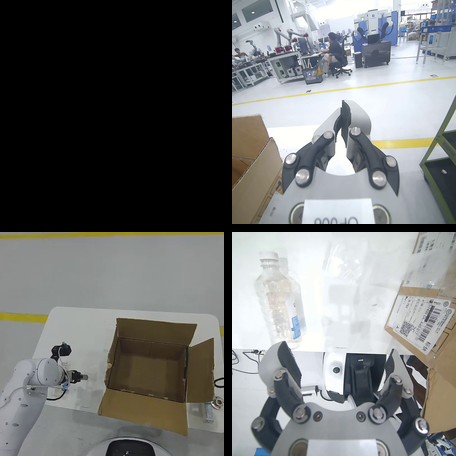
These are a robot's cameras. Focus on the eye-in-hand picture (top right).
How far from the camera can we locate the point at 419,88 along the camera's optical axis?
1.79 meters

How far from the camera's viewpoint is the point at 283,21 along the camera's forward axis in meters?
4.40

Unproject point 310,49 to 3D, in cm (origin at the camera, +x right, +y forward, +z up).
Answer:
(-102.5, 300.8, 191.3)

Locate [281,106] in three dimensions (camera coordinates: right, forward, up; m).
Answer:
(-1.360, 2.163, 0.117)

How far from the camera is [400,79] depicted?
220.6 cm

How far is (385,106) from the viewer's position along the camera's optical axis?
157.5 centimetres

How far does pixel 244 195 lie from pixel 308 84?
307.0 cm

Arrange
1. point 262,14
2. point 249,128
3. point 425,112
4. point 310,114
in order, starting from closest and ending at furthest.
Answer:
point 249,128, point 425,112, point 310,114, point 262,14

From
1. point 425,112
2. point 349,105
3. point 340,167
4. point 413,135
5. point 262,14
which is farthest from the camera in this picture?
point 262,14

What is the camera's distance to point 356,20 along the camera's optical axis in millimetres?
2853

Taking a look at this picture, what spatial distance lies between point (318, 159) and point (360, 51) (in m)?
4.33

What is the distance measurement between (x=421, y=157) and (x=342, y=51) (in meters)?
2.93

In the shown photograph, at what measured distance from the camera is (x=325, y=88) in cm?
252.0

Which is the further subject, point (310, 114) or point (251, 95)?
point (251, 95)

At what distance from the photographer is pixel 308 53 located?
9.834 feet

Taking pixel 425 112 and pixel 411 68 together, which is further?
pixel 411 68

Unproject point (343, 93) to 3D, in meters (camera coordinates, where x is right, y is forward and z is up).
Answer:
(-0.015, 2.154, 0.392)

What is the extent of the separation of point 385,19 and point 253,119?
400.9 cm

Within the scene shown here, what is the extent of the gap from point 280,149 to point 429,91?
2.19 metres

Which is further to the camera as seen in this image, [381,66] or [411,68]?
[381,66]

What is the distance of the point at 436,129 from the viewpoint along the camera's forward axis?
1087 mm

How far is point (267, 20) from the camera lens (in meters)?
4.31

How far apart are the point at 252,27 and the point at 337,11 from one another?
4269 millimetres
